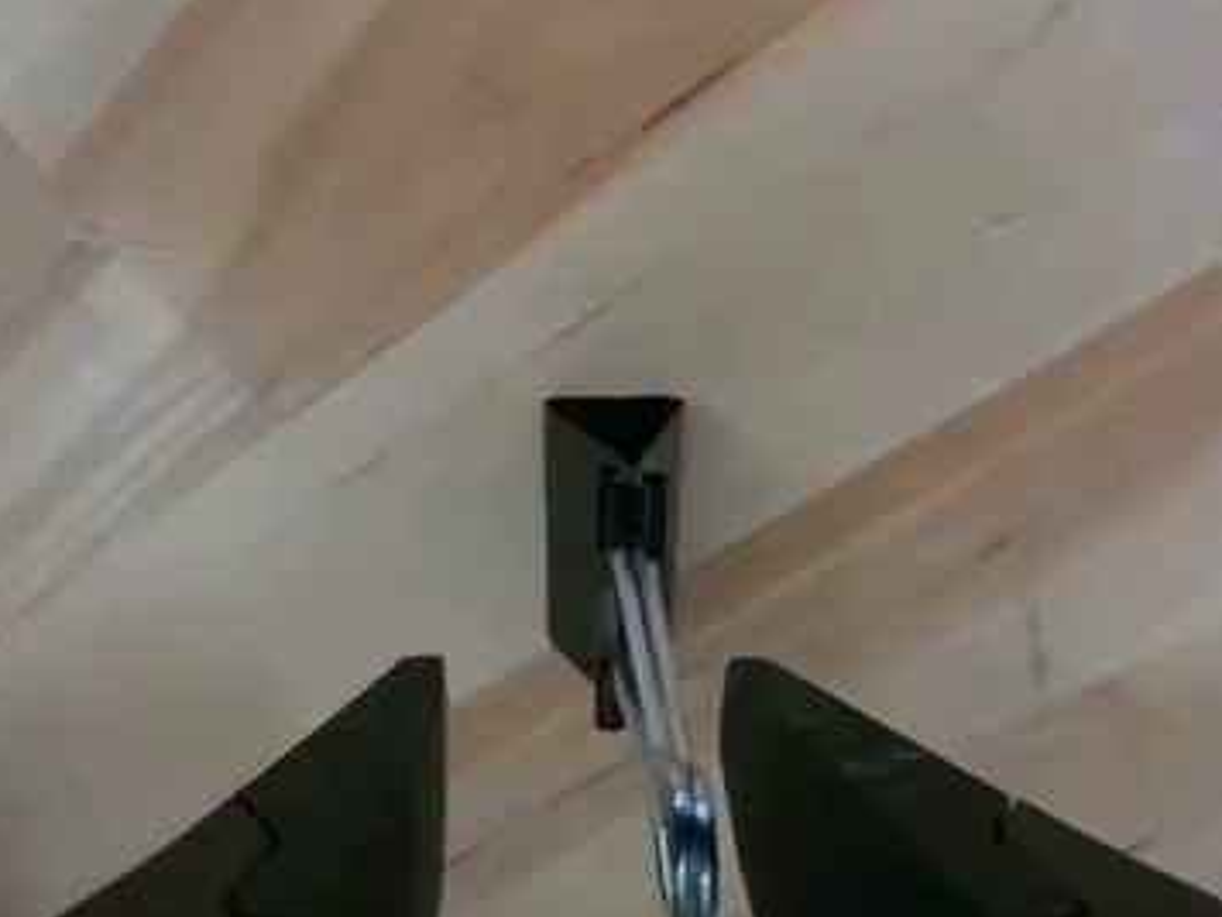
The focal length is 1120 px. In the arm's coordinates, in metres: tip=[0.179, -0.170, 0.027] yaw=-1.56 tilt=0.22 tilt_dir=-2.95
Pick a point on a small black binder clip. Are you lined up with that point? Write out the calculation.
Small black binder clip: at (612, 530)
Where the gripper would land: (586, 681)
Offset right in the image ~ 0.000 m
Offset up in the image ~ 0.023 m
Image right, in the arm's axes = (cos(yaw), sin(yaw)) = (cos(-1.56), sin(-1.56)) = (0.011, -1.000)
Image up, in the arm's axes = (-sin(yaw), cos(yaw)) = (1.000, 0.011)
Move = offset right * image right + offset up * image up = 0.000 * (0.011, -1.000) + 0.023 * (1.000, 0.011) = (0.023, 0.000) m
New position = tip + move = (0.179, -0.170) + (0.023, 0.000) = (0.202, -0.170) m
Distance to move = sqrt(0.023**2 + 0.000**2) = 0.023 m
Lined up (within 0.02 m)? 0.023 >= 0.02, so no
